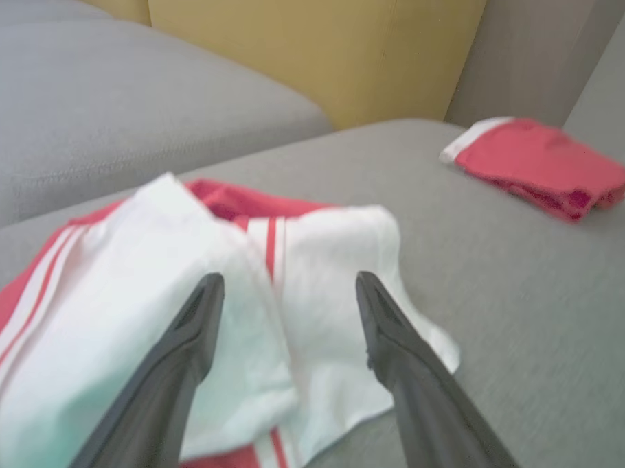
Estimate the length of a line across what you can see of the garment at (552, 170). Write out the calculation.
Physical size ~ 17.0 cm
Edge pixels: (469, 129), (617, 202)
Size in pixels = sqrt((617 - 469)**2 + (202 - 129)**2) = 165 px
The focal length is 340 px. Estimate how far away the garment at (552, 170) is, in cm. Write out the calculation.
Depth = focal length * physical size / size in pixels = 340 * 17.0 / 165 = 35.0 cm
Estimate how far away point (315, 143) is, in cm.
41.8
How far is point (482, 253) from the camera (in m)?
0.256
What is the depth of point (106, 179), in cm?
41.9
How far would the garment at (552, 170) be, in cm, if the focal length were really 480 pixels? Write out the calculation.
Depth = focal length * physical size / size in pixels = 480 * 17.0 / 165 = 49.5 cm
